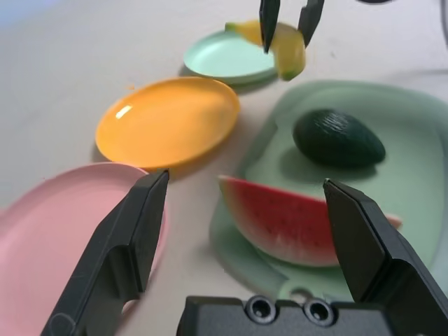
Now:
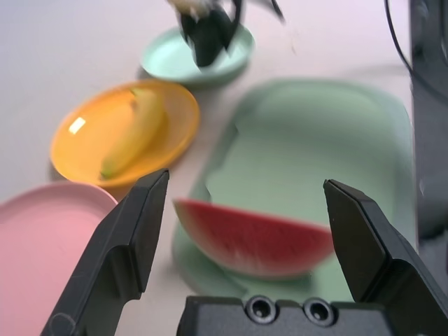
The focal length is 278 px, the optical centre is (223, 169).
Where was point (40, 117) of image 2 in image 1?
[86, 104]
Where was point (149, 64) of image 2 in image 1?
[192, 63]
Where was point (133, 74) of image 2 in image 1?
[176, 70]
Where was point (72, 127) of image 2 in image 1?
[118, 113]
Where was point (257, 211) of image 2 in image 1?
hidden
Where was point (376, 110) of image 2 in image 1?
[422, 115]
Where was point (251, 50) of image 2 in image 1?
hidden
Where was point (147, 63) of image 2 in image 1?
[190, 61]
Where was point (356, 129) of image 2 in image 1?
[401, 131]
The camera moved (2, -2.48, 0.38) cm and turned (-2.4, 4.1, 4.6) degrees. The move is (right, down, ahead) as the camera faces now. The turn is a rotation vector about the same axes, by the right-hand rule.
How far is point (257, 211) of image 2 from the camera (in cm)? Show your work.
Same point in image 1: hidden, so can't triangulate
Depth ≈ 27.7 cm
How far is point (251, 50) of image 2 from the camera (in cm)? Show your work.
Same point in image 1: hidden, so can't triangulate
Depth ≈ 45.4 cm
